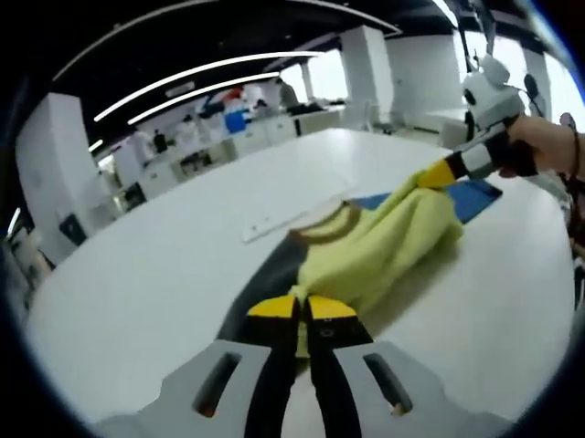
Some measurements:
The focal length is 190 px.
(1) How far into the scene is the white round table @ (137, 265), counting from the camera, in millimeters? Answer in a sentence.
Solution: The white round table @ (137, 265) appears at a camera distance of 313mm.
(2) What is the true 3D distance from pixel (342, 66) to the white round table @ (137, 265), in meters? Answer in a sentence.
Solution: The direct distance between pixel (342, 66) and the white round table @ (137, 265) works out to 5.277m.
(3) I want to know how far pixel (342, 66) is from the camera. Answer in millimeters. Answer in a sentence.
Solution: From the viewpoint of this photo, pixel (342, 66) is 3677mm away.
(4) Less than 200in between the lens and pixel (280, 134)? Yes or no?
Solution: yes
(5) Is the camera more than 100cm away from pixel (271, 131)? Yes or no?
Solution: yes
